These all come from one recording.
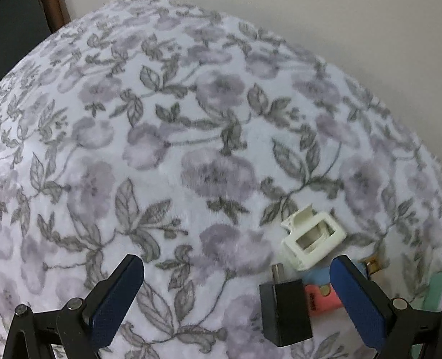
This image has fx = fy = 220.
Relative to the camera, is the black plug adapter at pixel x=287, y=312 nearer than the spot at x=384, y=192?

Yes.

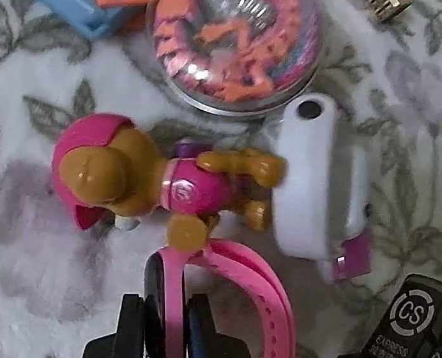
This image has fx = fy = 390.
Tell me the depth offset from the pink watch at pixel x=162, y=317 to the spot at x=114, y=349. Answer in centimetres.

-2.0

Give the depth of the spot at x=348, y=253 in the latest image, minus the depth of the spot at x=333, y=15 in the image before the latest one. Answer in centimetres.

-8.6

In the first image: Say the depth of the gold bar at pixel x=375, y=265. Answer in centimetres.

16.6

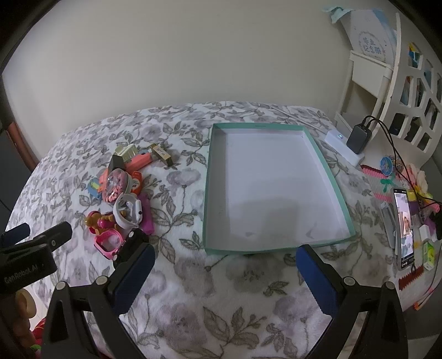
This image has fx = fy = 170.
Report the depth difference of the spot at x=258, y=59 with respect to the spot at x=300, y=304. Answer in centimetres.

23.3

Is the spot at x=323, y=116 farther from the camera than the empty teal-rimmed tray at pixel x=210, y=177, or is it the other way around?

spot at x=323, y=116

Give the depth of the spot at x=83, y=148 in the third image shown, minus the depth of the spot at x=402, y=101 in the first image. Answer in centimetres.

16.5

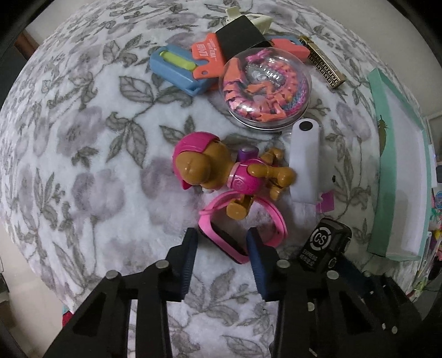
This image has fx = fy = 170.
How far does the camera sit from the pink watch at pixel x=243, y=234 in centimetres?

12.8

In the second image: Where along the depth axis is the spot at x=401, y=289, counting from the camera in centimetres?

13.9

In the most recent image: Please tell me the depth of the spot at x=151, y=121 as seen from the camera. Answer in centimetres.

12.7

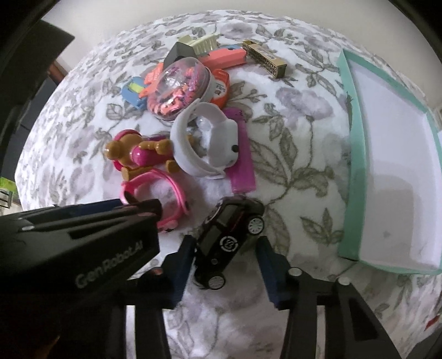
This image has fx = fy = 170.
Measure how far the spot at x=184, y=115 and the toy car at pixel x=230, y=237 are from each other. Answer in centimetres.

8.8

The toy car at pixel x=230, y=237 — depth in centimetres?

10.0

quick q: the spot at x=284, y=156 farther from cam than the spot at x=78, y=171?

No.

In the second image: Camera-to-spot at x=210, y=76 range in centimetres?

13.7

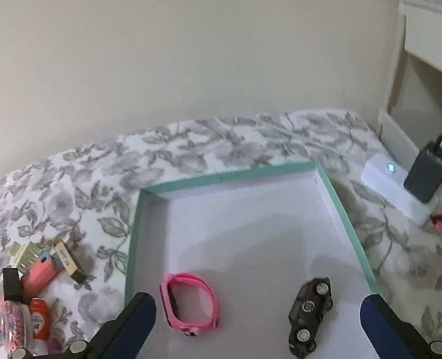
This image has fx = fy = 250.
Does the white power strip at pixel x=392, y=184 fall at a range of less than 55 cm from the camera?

Yes.

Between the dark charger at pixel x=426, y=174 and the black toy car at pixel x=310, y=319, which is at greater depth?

dark charger

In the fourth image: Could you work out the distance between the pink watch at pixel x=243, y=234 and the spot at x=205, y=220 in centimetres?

3.6

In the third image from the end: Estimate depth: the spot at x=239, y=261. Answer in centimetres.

11.2

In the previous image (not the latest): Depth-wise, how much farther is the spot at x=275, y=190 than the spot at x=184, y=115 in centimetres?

2.5

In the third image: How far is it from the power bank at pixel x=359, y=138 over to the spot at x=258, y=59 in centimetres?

38.5

